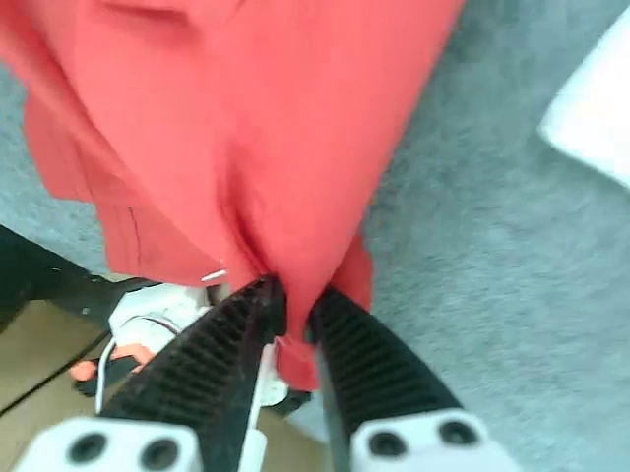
Answer this for the image: the spot at (507, 449) closer to the camera than the spot at (63, 220)? (Y/N)
N

The spot at (598, 89) and the spot at (209, 444): distance in centimeters?
roughly 14.0 cm

For the spot at (497, 322) and the spot at (404, 197), whose distance to the camera is larger?
the spot at (497, 322)

How far away from the viewer does the spot at (209, 444) sit in centimeters?
roughly 7.8 cm

